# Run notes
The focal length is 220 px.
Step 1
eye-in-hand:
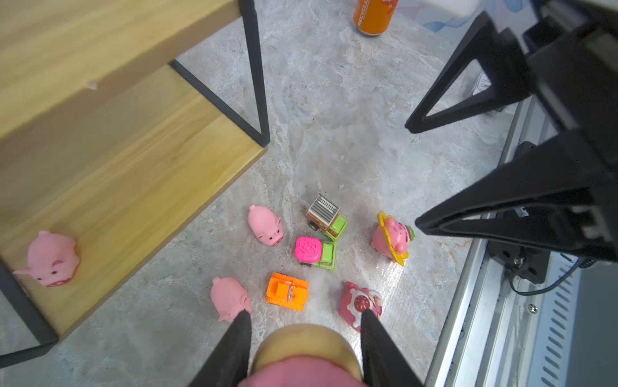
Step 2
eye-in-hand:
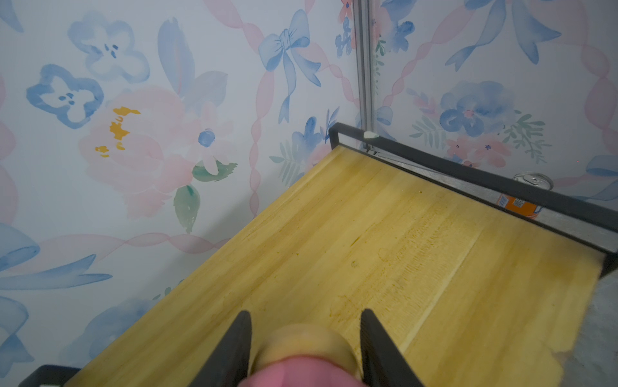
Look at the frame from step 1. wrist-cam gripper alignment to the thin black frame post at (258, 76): 1.5 inches to the left, 3.6 inches up
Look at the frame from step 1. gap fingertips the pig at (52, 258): 10.3 inches
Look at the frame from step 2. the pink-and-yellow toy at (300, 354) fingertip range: 0.6 inches
